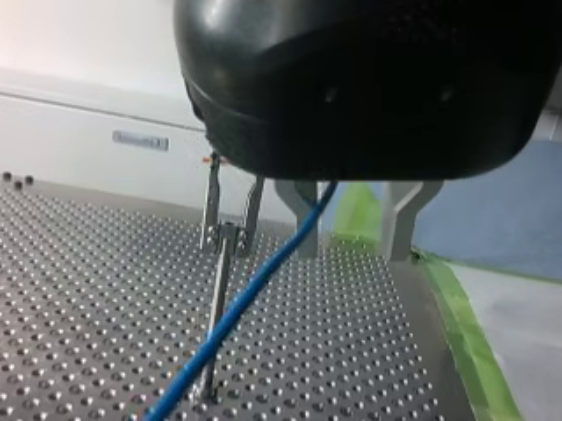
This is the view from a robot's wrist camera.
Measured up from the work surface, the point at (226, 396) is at 0.000 meters.
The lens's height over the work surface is 0.237 meters.
